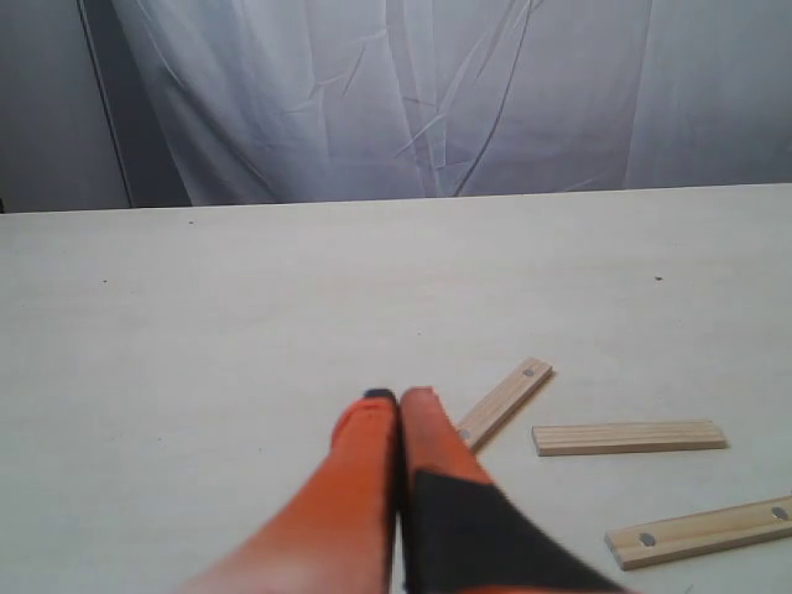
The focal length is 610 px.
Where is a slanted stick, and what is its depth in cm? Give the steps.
Location: (505, 402)
Edges: (492, 388), (515, 411)
Size in the image = sqrt((515 - 492)^2 + (411 - 388)^2) = 33 px
Actual size: about 2.3 cm
Depth = focal length * actual size / size in the image = 610 * 2.3 / 33 = 42.5 cm
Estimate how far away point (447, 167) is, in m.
0.848
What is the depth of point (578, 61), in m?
0.776
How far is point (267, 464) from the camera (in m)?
0.365
